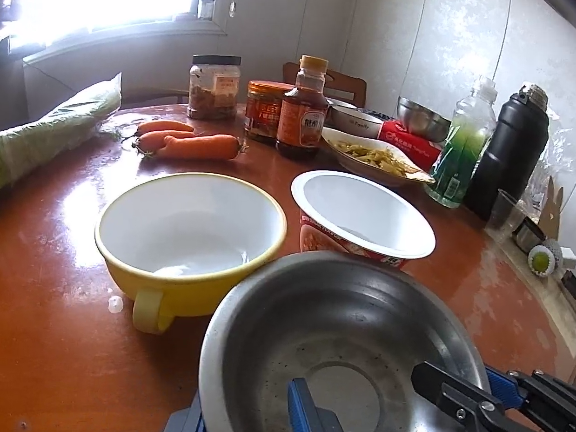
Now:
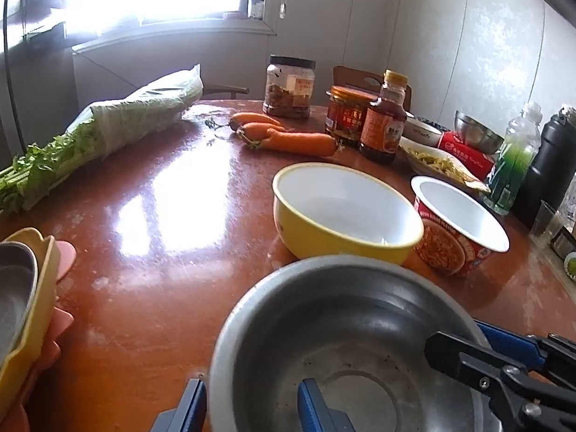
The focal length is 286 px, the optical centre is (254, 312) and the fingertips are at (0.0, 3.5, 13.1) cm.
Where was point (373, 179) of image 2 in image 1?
[248, 185]
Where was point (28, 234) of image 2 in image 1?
out of view
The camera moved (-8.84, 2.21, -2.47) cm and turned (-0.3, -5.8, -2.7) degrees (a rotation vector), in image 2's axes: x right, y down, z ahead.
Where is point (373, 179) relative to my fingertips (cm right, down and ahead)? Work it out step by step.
In image 1: (248, 185)
Lens distortion: too large to triangulate
Depth by eye ≈ 21.2 cm
Right of the camera ≈ 10.2 cm
Down from the camera ≈ -11.4 cm
From the fingertips = (right, down, depth) - fingertips = (10.2, -11.4, 21.2) - (0.0, 3.5, 13.1) = (10.2, -14.9, 8.1) cm
Would the fingertips close on that exact spot? no
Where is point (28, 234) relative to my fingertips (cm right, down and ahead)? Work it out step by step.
In image 1: out of view, so can't triangulate
Depth by eye ≈ 13.2 cm
Right of the camera ≈ -14.1 cm
Down from the camera ≈ -4.9 cm
From the fingertips = (right, down, depth) - fingertips = (-14.1, -4.9, 13.2) - (0.0, 3.5, 13.1) = (-14.1, -8.4, 0.1) cm
Would the fingertips close on that exact spot? no
